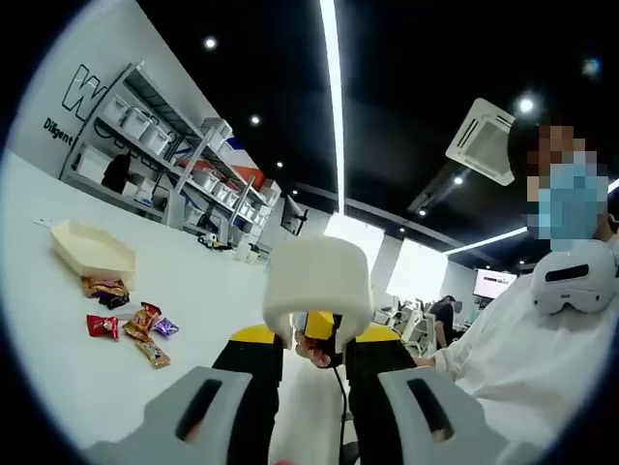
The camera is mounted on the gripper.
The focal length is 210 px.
Input: What's nearer the camera in this picture, point <302, 269> or point <398, 325>?
Output: point <302, 269>
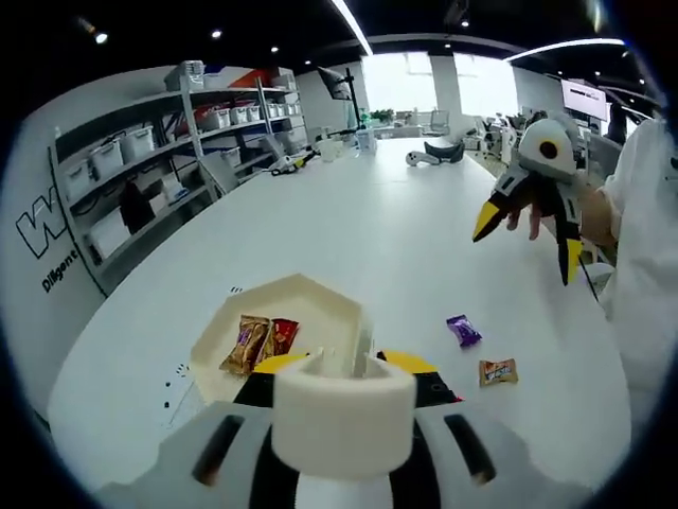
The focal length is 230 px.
Input: What's nearer the camera in this picture, point <369, 91> or the container at <318, 302>?
Output: container at <318, 302>
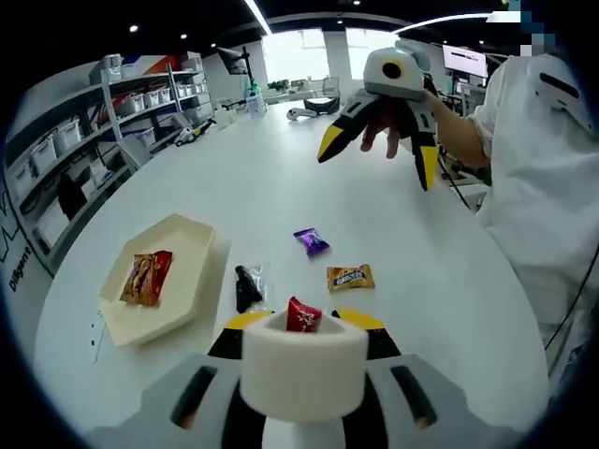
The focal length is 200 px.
Input: What's nearer the camera in this picture, the cream hexagonal tray at <188, 242> or the red-orange snack packet at <145, 277>?
Output: red-orange snack packet
